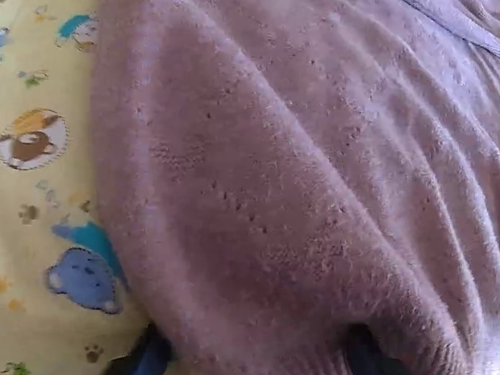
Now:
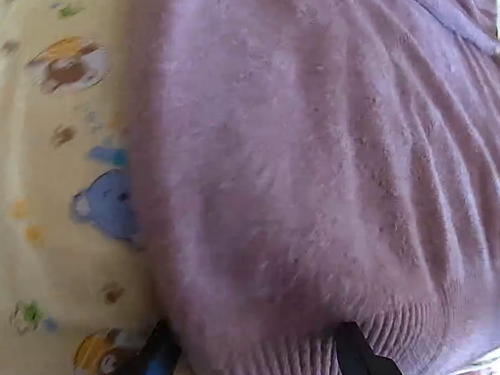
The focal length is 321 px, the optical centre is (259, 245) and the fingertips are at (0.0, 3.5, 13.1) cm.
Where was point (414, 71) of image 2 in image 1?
[415, 88]
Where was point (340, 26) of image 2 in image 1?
[318, 49]
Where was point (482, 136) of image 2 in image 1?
[499, 150]
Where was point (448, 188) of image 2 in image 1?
[458, 217]
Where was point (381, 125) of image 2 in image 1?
[366, 158]
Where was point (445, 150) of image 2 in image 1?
[453, 174]
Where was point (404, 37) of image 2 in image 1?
[399, 52]
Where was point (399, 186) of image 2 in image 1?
[394, 227]
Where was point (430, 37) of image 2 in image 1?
[435, 48]
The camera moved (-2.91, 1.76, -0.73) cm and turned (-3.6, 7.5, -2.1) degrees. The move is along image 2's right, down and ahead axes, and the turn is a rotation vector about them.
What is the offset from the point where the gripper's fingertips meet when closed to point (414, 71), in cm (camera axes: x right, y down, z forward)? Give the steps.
Same point in image 1: (415, 88)
Lens distortion: too large to triangulate
Estimated depth ≈ 17.7 cm
Right of the camera ≈ 10.6 cm
Down from the camera ≈ -11.9 cm
From the fingertips = (right, down, depth) - fingertips = (10.6, -11.9, 17.7) - (0.0, 3.5, 13.1) = (10.6, -15.4, 4.6) cm
Between the fingers? no
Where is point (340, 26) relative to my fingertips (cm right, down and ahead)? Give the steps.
Same point in image 1: (318, 49)
Lens distortion: too large to triangulate
Estimated depth ≈ 14.8 cm
Right of the camera ≈ 4.6 cm
Down from the camera ≈ -12.5 cm
From the fingertips = (right, down, depth) - fingertips = (4.6, -12.5, 14.8) - (0.0, 3.5, 13.1) = (4.6, -16.0, 1.7) cm
Between the fingers? no
